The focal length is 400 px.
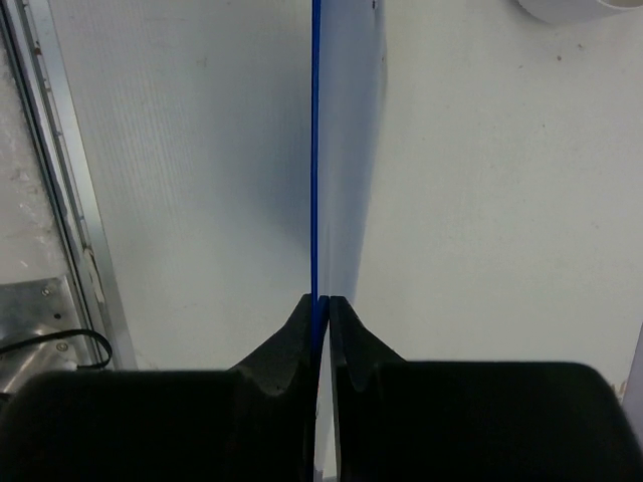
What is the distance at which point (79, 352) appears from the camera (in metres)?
0.40

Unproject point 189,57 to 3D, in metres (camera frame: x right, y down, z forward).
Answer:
(-0.123, -0.167, 0.351)

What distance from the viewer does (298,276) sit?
0.44m

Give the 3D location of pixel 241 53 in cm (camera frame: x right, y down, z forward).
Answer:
(-7.7, -17.4, 35.8)

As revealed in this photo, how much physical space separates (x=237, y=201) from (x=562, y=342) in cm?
49.2

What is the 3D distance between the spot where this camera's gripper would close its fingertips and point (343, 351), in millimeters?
59

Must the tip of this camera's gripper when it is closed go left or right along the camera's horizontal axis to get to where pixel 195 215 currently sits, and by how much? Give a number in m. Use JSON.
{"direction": "left", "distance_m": 0.130}

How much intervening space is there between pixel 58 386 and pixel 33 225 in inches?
16.29

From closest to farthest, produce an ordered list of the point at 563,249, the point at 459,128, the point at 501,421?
the point at 501,421 → the point at 459,128 → the point at 563,249

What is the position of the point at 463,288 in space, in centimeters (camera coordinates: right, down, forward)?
(17.1, 5.6, 49.3)

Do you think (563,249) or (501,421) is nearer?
(501,421)

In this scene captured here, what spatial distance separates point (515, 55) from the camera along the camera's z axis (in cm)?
41.1

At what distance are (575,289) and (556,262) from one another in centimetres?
5.9

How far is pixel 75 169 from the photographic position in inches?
14.22

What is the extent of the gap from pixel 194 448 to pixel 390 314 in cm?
46.7

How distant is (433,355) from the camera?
51.8 cm

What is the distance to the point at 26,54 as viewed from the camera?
32.5 centimetres

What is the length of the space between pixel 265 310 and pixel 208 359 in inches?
3.50

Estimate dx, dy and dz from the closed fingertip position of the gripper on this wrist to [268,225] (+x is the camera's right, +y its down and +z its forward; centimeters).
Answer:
(-5.9, -4.3, 26.7)

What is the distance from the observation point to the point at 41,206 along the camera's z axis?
0.36 meters

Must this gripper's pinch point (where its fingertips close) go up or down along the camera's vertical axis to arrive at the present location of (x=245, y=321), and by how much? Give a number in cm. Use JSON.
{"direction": "down", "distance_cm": 6.5}

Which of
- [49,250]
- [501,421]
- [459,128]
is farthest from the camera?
[459,128]

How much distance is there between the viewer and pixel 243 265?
42.4cm

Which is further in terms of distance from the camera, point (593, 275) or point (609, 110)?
point (593, 275)

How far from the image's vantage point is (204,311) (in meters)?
0.43

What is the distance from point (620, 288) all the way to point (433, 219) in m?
0.32

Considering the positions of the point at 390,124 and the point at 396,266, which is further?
the point at 396,266
